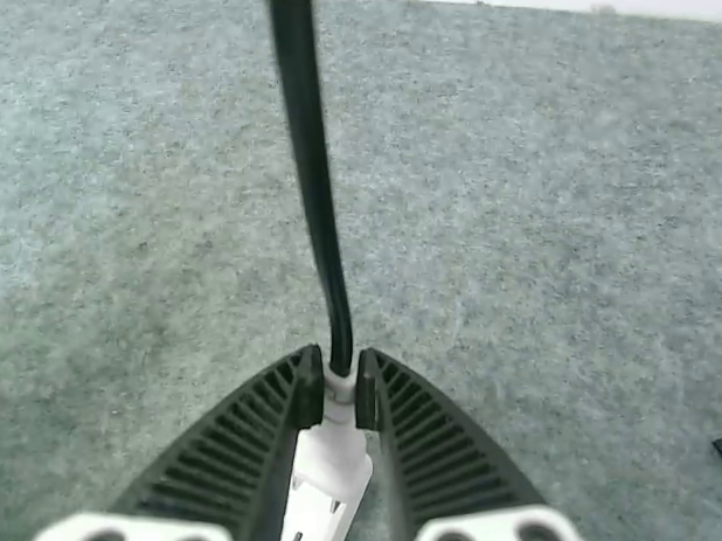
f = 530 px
Q: Could you estimate how far pixel (498, 219) is from the camera? Use a full sentence.
A: In camera coordinates, pixel (498, 219) has a depth of 9.3 in.
Q: hey which is further back, pixel (547, 424) or pixel (619, 198)
Use a full sentence.
A: Comparing pixel (547, 424) with pixel (619, 198), the object at greater depth is pixel (619, 198).
Q: what is distance between pixel (87, 154) and pixel (75, 61)
Use a full sentence.
A: distance from pixel (87, 154) to pixel (75, 61) is roughly 3.7 in
Q: How far off is pixel (488, 365) from whoever took this picture? Use a full sentence.
A: Seen from the camera, pixel (488, 365) lies at a depth of 7.8 in.
Q: Which has the lower depth value, pixel (87, 154) or pixel (212, 26)? Use a full sentence.
A: Of pixel (87, 154) and pixel (212, 26), the camera is closer to pixel (87, 154).
